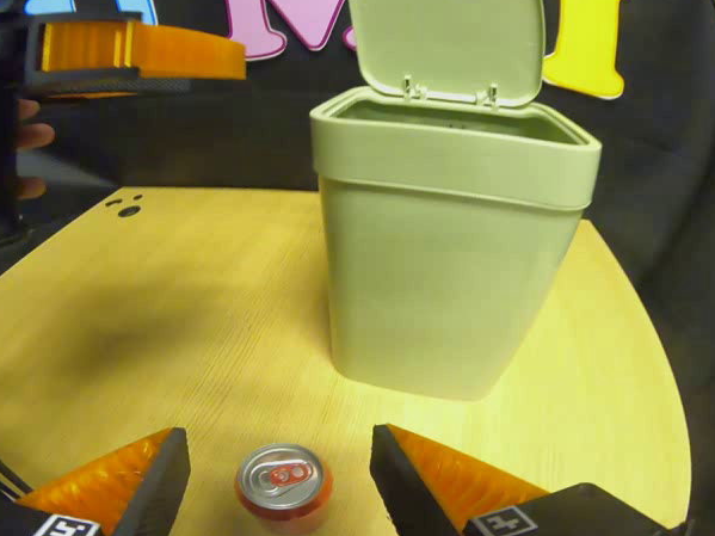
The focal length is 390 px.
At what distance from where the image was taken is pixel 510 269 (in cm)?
24.6

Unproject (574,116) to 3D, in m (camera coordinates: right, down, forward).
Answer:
(0.379, -0.277, 0.510)

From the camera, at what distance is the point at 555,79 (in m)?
0.466

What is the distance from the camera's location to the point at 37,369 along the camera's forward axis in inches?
13.83

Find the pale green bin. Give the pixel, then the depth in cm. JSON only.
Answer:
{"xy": [450, 251], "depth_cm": 25.2}

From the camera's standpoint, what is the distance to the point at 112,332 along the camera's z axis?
1.388 ft

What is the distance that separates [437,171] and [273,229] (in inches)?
18.11

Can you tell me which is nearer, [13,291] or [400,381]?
[400,381]

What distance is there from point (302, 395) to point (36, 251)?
688 mm

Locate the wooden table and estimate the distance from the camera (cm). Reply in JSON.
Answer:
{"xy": [176, 309], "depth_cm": 46.6}

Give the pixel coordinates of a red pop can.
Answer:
[283, 482]

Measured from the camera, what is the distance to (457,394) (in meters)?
0.348

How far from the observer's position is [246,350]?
0.411 m

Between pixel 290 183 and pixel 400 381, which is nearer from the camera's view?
pixel 400 381

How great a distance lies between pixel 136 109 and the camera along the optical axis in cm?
59.4

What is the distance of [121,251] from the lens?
1.928 ft

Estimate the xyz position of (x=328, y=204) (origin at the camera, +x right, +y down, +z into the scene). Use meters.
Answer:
(-0.019, -0.051, 0.266)

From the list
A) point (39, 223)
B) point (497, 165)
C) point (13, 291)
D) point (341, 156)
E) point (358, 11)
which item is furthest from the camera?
point (39, 223)

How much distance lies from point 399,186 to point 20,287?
69.1cm

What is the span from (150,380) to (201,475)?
0.149 metres
